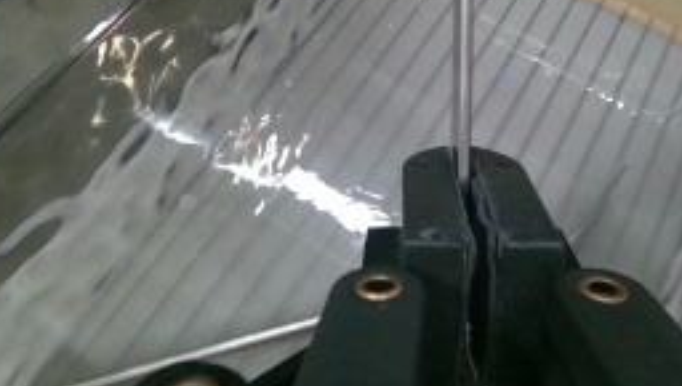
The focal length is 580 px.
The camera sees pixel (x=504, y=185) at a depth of 3.5 inches.
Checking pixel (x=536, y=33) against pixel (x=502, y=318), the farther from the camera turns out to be pixel (x=536, y=33).
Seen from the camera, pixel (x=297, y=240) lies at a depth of 7.3 inches.
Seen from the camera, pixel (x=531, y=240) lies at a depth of 2.9 inches.
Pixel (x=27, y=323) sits 7.1 inches from the camera.
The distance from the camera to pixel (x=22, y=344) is 7.0 inches.
